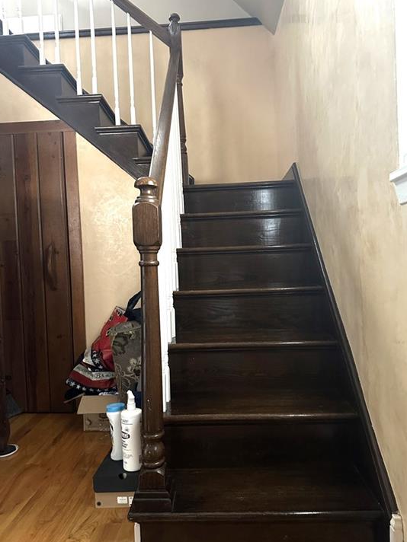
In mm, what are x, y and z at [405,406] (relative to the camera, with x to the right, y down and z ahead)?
(546, 368, 1123)

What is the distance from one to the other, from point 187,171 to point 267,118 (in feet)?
3.27

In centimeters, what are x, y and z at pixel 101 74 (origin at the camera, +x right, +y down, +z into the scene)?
(-84, -163, 350)

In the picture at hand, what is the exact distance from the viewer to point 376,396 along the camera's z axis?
134 cm

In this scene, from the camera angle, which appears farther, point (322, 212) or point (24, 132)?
point (24, 132)

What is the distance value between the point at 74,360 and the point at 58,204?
4.07ft

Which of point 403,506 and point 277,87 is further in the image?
point 277,87

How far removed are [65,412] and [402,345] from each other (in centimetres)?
284

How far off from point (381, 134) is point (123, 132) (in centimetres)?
161

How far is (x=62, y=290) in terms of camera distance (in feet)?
10.9

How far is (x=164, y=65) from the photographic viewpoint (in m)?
3.50

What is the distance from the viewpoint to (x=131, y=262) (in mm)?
3339

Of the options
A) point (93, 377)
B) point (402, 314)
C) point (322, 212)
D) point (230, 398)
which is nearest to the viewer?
point (402, 314)

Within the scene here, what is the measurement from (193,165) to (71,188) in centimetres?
101

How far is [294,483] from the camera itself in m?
1.39

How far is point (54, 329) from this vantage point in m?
3.32

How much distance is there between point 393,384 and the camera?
47.2 inches

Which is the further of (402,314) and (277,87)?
(277,87)

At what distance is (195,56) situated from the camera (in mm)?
3499

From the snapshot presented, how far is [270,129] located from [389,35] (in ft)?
7.70

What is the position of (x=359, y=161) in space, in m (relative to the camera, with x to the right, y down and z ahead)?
(0.54, -0.38, 1.45)

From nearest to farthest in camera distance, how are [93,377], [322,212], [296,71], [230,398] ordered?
[230,398] → [322,212] → [296,71] → [93,377]

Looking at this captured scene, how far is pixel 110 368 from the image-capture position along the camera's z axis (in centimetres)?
294
